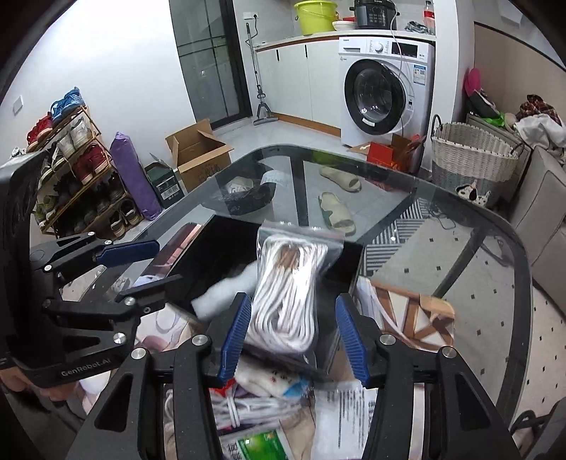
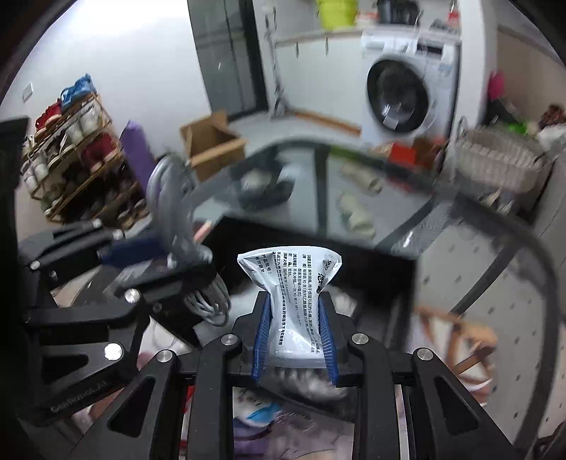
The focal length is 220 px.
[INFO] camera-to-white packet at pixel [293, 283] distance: 120 mm.
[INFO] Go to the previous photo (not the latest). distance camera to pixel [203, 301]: 206 mm.
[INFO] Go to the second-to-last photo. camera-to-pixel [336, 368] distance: 185 mm.
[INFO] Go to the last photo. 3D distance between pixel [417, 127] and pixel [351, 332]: 1173 mm.
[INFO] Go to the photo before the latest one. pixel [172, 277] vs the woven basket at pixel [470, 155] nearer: Pixel [172, 277].
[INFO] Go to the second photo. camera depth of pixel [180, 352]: 178 mm.
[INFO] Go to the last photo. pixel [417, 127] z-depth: 860 mm.
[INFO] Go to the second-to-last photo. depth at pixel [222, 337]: 77 mm.
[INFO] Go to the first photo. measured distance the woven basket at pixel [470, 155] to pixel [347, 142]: 936 mm.
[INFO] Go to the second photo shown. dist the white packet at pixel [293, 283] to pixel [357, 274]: 58 mm.
